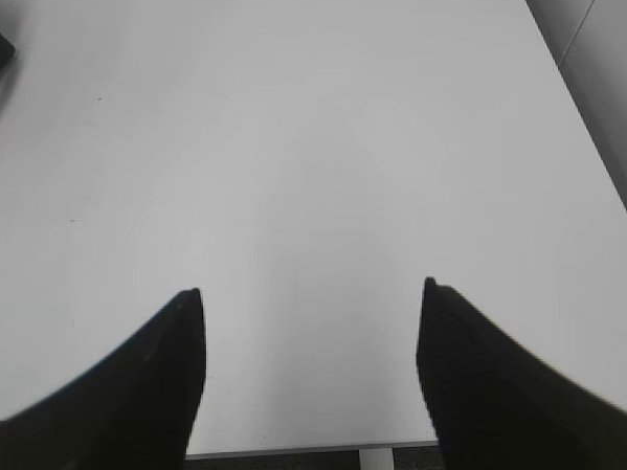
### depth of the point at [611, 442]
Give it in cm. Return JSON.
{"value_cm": 6.5}

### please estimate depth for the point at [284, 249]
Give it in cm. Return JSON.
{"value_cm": 38.1}

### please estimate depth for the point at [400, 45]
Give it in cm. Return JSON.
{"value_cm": 50.9}

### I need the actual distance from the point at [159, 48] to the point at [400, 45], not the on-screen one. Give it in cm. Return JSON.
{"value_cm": 23.6}

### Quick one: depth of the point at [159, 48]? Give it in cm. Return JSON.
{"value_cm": 49.3}

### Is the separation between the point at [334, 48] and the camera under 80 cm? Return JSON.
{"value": true}

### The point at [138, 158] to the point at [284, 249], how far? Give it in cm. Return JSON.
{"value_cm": 14.8}

